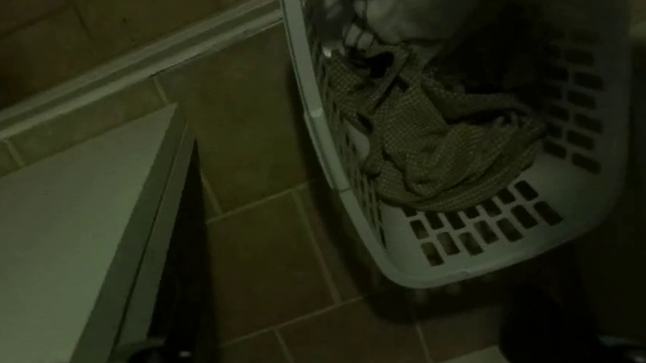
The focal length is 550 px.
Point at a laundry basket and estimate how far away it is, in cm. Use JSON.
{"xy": [407, 276], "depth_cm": 92.6}
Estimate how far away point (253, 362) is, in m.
1.33
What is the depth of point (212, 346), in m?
1.30
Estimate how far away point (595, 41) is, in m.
0.80
